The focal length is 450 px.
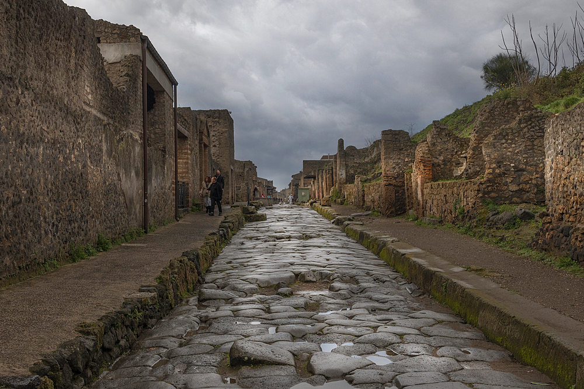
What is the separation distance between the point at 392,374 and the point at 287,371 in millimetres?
657

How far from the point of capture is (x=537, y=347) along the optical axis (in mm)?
2934

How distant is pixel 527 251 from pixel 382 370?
4676 mm

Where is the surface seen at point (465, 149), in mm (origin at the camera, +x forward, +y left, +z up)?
(14672, -5683, 1495)

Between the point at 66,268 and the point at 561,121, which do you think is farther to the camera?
the point at 561,121

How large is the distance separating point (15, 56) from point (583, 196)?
6.55 meters

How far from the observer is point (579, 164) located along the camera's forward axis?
5.62m

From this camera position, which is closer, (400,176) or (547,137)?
(547,137)

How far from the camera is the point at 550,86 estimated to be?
679 inches

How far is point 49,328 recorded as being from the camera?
2.81 m

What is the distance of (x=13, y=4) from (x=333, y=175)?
2805 cm

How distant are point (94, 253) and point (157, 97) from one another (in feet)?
25.6

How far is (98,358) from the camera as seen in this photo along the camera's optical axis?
287 cm

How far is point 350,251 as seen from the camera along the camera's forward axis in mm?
8492

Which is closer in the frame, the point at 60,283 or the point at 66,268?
the point at 60,283

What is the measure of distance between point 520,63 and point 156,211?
23256mm

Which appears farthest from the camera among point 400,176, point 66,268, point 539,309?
point 400,176

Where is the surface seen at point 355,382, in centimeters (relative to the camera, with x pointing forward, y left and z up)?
(268, -38, -113)

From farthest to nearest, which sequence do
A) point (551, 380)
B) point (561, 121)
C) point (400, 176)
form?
point (400, 176) → point (561, 121) → point (551, 380)

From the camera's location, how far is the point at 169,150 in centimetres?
1326

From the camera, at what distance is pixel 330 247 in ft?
29.8

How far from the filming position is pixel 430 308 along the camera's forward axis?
15.3ft

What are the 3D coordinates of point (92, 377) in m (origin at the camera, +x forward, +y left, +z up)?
(2.73, 1.22, -1.12)
